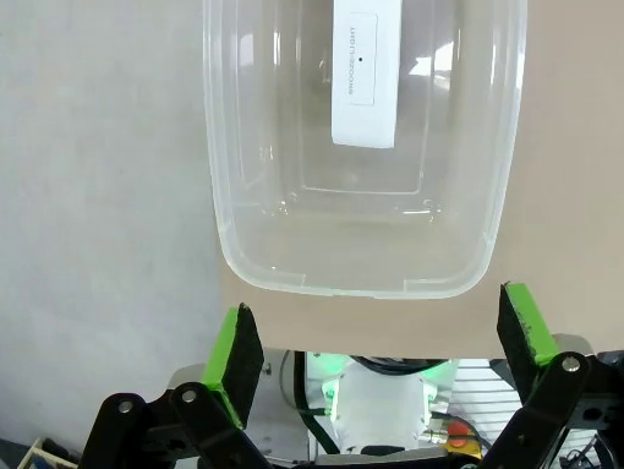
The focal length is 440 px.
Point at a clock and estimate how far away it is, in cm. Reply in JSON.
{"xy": [365, 56], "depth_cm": 30.7}
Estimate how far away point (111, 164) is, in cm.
128.2
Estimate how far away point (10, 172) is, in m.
1.290
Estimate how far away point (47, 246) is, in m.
1.469
